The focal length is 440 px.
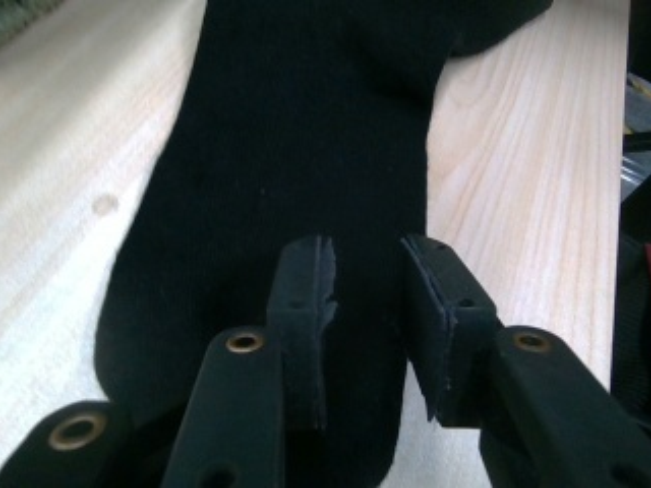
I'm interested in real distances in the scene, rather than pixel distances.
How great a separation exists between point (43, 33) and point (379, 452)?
14.5cm

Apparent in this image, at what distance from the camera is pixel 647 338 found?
20.8cm

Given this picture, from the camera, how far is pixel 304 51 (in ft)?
0.466

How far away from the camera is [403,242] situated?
94 mm

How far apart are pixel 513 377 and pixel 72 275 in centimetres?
9.6

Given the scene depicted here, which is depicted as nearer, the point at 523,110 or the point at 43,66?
the point at 43,66

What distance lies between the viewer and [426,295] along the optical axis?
0.079m

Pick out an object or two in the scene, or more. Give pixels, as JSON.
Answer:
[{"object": "long dark band", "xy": [298, 173]}]

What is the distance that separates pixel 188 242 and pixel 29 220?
4.4cm

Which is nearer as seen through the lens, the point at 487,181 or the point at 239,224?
the point at 239,224

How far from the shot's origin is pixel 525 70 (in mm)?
187

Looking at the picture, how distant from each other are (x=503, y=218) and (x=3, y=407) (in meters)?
0.145

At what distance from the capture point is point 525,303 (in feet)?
0.447

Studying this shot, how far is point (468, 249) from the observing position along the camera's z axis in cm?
13.9

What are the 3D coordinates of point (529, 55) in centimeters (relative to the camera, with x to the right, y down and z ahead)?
(8.9, -8.2, 19.2)

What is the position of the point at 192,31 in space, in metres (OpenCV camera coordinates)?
(-0.042, -0.067, 0.139)

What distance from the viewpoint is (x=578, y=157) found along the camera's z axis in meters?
0.172
